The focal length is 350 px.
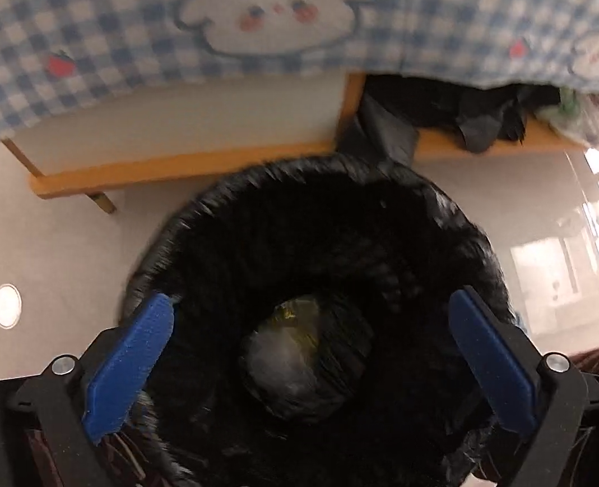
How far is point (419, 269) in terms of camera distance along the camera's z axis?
28.5 centimetres

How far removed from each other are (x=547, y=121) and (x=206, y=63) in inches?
18.47

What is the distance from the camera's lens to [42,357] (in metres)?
0.42

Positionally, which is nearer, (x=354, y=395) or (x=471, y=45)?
(x=471, y=45)

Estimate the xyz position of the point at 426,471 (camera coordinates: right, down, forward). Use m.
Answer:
(0.089, 0.169, 0.198)

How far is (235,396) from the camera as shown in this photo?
33.0 cm

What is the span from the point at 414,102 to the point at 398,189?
0.566 feet

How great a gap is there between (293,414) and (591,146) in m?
0.57

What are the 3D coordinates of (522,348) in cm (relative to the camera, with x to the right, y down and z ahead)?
(5.8, 2.9, 7.4)

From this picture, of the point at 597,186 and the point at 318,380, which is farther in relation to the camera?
the point at 597,186

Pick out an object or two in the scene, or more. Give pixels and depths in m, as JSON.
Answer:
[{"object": "wooden table", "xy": [178, 168], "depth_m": 0.360}]

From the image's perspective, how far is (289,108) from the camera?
0.31 metres

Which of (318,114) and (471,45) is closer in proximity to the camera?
(471,45)

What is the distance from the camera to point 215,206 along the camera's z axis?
0.796 ft

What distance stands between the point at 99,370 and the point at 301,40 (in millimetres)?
218

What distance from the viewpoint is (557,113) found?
0.37m

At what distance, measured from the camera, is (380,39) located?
0.672ft

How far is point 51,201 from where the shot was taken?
0.51 meters
